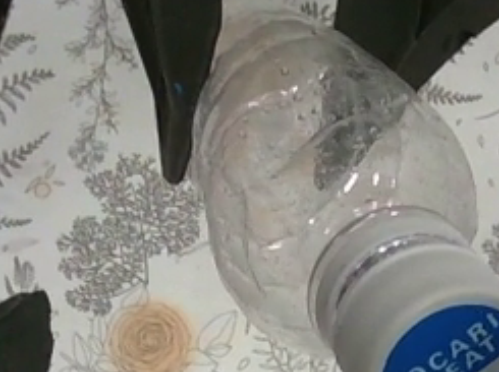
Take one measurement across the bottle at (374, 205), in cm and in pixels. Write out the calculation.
Actual span ≈ 5.8 cm
Edges: (219, 267), (469, 168)
Span in pixels = √((469 - 219)² + (267 - 168)²) = 269 px
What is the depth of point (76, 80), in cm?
38.6
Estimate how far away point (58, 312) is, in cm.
39.0
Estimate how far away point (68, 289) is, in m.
0.390
